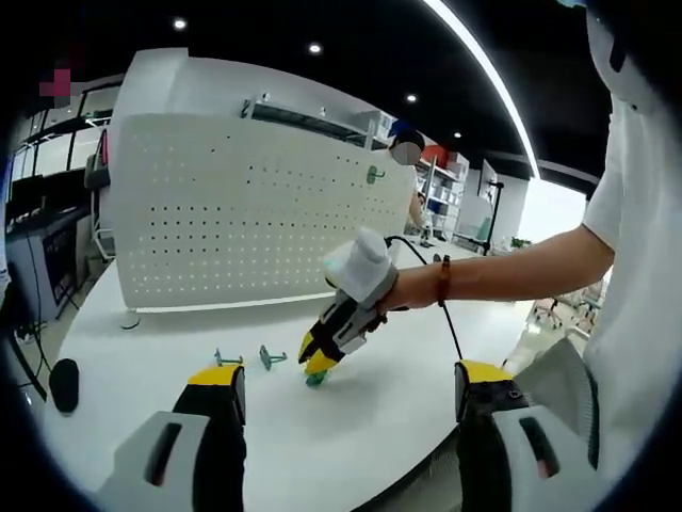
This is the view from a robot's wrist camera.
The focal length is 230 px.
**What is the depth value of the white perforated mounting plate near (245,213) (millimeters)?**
387

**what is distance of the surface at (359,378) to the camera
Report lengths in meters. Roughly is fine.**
0.32

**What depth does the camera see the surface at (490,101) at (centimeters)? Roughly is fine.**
230

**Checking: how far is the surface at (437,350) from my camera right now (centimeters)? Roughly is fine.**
42

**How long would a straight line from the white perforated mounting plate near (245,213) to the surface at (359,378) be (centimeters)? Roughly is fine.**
35

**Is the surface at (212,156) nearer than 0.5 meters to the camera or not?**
Yep.

